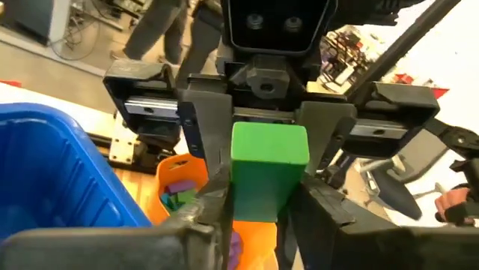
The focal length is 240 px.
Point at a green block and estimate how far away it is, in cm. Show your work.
Pixel: (270, 152)
Edges: (231, 172), (303, 172)
Apparent size = 303 - 231 = 72 px
Actual size: about 2.5 cm
Distance from the camera = focal length * actual size / apparent size = 240 * 2.5 / 72 = 8.3 cm
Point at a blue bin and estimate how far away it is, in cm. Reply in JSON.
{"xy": [63, 190], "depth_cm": 35.3}
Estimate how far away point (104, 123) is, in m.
0.629
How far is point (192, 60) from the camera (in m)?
0.485
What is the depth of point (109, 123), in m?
0.638
